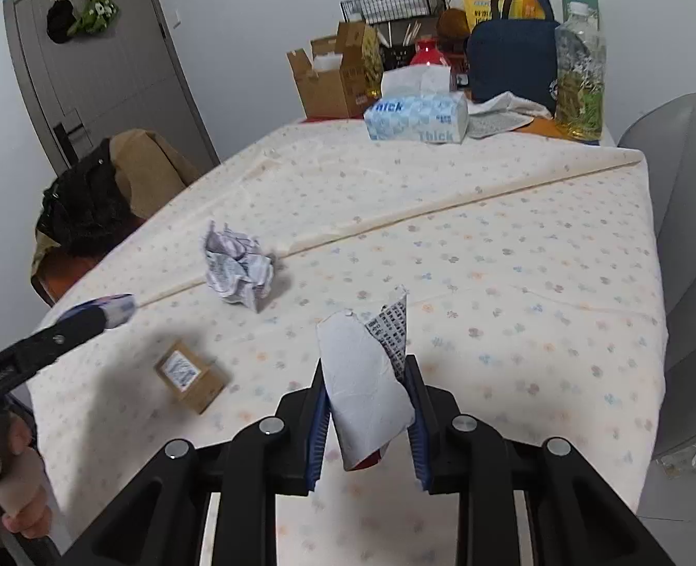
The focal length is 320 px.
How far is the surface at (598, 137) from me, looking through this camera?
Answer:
35.3 centimetres
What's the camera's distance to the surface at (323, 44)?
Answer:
54.7 centimetres
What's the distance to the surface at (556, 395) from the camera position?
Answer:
15.1 centimetres
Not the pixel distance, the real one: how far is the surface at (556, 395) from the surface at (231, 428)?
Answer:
20.8 centimetres
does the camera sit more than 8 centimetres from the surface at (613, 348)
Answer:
Yes
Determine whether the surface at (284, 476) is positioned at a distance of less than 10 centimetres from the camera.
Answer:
Yes
